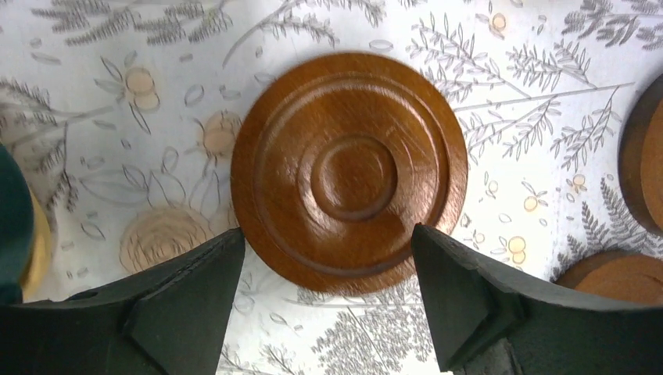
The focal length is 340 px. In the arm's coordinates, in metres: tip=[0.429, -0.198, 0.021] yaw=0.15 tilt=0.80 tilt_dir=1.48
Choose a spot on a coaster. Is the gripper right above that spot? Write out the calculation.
Coaster: at (349, 169)
Going straight down, the gripper lands at: (326, 231)
Error right in the image ≈ 0.011 m
Error up in the image ≈ 0.028 m
Image right, in the arm's axes = (cos(yaw), sin(yaw)) = (cos(0.15), sin(0.15)) = (0.989, 0.149)
Image up, in the arm's axes = (-sin(yaw), cos(yaw)) = (-0.149, 0.989)
Move = error right × image right + error up × image up = 0.011 × (0.989, 0.149) + 0.028 × (-0.149, 0.989) = (0.007, 0.029) m
Target = tip + move = (0.429, -0.198) + (0.007, 0.029) = (0.436, -0.169) m
Distance to move = √(0.007² + 0.029²) = 0.030 m
Lined up (within 0.02 m)? 0.030 ≥ 0.02, so no
